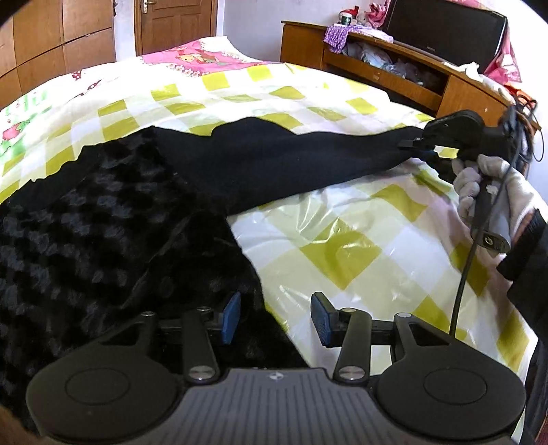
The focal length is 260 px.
how far away is point 109,82 from the camera in this shot
(Unit: m) No need to be exact.
0.38

how far away is point 91,210 from the camera in this shot
(Unit: m) No need to be exact.
0.22

how far away is point 363,238 from the camera in this shot
(Unit: m) No need to be exact.
0.23

how far away is point 366,292 from the camera in this shot
(Unit: m) No need to be exact.
0.19

how far away is point 419,270 from the camera in this shot
(Unit: m) No need to be exact.
0.20

how far away is point 268,105 from the camera in this shot
(Unit: m) No need to be exact.
0.41

